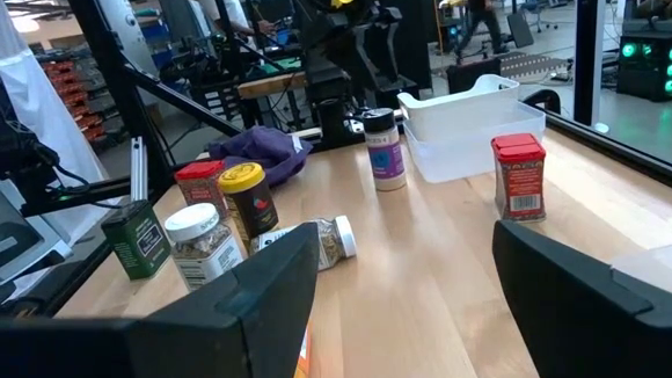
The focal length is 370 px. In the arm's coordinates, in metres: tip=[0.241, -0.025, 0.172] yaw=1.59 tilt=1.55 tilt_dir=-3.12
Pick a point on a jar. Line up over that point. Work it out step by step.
Jar: at (206, 255)
Going straight down, the gripper lands: below the image
Gap right in the image ≈ -0.181 m
Gap up in the image ≈ 0.193 m
Image right, in the arm's axes = (cos(yaw), sin(yaw)) = (cos(1.59), sin(1.59)) = (-0.019, 1.000)
Image up, in the arm's axes = (-sin(yaw), cos(yaw)) = (-1.000, -0.019)
Move = gap right × image right + gap up × image up = -0.181 × (-0.019, 1.000) + 0.193 × (-1.000, -0.019) = (-0.190, -0.185) m
Target = tip + move = (0.241, -0.025) + (-0.190, -0.185) = (0.051, -0.210) m
Length of the move = √((-0.190)² + (-0.185)²) = 0.265 m
Already lined up (within 0.02 m)? 0.265 ≥ 0.02, so no
